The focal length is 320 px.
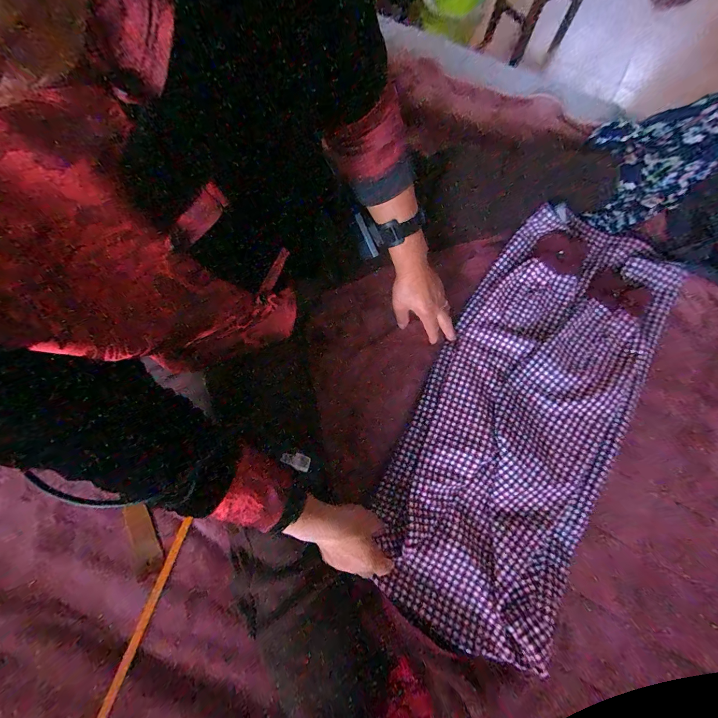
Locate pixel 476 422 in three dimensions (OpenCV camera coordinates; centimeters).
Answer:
(18.7, 10.1, 51.5)

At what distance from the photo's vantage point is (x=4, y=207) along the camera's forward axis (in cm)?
14.8

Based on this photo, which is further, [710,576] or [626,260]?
[626,260]

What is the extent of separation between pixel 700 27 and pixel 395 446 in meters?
1.305

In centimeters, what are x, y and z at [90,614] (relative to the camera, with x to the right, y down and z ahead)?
(-38.7, 36.8, 46.6)

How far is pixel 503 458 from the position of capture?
1.617 feet

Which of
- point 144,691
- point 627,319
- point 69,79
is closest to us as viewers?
point 69,79

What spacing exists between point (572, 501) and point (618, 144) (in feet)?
2.167

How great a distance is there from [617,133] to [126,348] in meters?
0.855

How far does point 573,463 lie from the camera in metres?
0.506

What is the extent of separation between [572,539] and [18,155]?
2.243 feet

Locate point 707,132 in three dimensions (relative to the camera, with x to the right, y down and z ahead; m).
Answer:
(0.582, -0.378, 0.541)

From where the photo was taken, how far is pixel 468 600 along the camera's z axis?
463 mm

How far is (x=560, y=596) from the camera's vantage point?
453mm

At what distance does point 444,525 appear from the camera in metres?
0.494

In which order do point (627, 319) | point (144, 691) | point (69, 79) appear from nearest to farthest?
point (69, 79) < point (144, 691) < point (627, 319)

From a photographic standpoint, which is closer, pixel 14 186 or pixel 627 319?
pixel 14 186

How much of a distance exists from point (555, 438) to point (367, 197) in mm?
465

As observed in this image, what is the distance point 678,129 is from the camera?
571 mm

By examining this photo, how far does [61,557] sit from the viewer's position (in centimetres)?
48.6

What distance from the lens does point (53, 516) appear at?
49.5 cm

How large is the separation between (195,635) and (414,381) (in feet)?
1.624

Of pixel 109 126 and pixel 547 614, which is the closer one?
pixel 109 126
